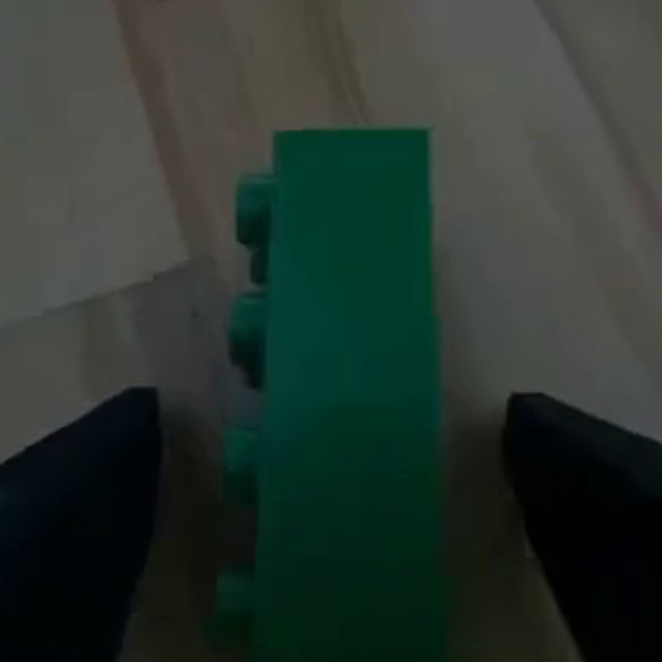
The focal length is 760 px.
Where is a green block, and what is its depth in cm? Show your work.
Location: (349, 488)
Edge pixels: (262, 421), (439, 413)
Size in the image = sqrt((439 - 262)**2 + (421 - 413)**2) = 177 px
Actual size ~ 1.8 cm
Distance = focal length * actual size / size in the image = 760 * 1.8 / 177 = 7.7 cm
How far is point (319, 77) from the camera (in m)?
0.130
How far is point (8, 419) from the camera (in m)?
0.117
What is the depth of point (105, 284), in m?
0.122
